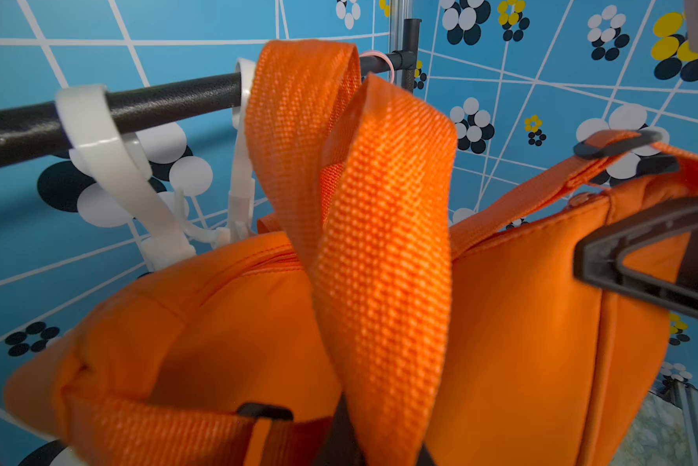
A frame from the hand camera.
sideways alignment to the orange webbing at 403,190 - 0.007 meters right
jaw tip to the cream plastic hook at 113,160 distance - 0.126 meters
Up/down (gripper camera) from the tool axis to the orange webbing at 403,190 - Up
